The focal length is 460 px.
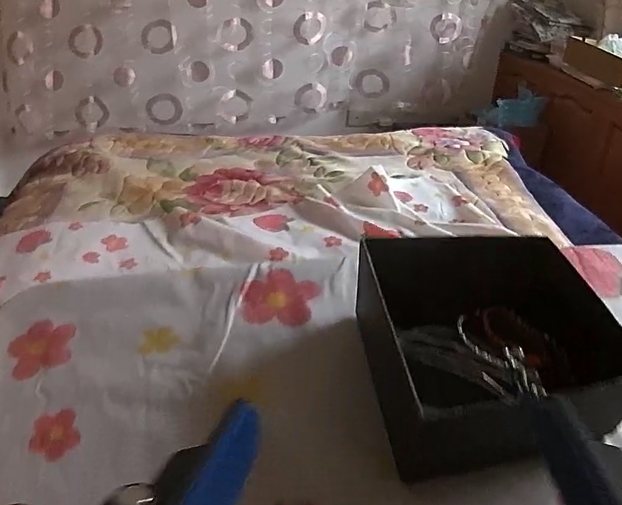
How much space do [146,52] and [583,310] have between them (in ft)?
6.27

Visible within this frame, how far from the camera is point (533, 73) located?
1.76m

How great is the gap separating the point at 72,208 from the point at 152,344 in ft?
2.53

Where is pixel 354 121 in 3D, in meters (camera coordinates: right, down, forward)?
(0.187, -0.610, 2.062)

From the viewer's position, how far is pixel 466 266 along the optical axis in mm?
269

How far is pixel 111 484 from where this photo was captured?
0.610 feet

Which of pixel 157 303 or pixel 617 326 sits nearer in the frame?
pixel 617 326

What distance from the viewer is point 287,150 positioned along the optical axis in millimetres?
1226

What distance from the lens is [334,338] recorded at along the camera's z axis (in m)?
0.27

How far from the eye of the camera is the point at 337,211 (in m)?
0.90

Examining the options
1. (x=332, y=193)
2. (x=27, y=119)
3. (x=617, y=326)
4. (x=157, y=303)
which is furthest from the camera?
(x=27, y=119)

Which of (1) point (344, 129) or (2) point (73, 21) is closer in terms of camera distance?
(2) point (73, 21)

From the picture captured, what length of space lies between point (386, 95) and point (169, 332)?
1.93 m

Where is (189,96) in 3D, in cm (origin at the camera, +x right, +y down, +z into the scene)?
(-54.1, -66.7, 184.4)

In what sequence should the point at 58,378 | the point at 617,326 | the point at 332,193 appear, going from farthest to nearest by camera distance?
the point at 332,193 → the point at 58,378 → the point at 617,326

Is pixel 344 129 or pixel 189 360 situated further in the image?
pixel 344 129

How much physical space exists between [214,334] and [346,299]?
9.1 centimetres

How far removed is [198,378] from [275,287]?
3.56 inches

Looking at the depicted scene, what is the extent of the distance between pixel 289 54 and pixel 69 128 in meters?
1.02

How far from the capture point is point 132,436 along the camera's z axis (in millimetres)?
210

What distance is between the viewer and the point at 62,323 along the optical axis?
0.28 m

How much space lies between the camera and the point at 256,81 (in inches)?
73.71

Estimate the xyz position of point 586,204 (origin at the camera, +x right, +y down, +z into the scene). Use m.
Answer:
(1.065, -0.206, 1.545)
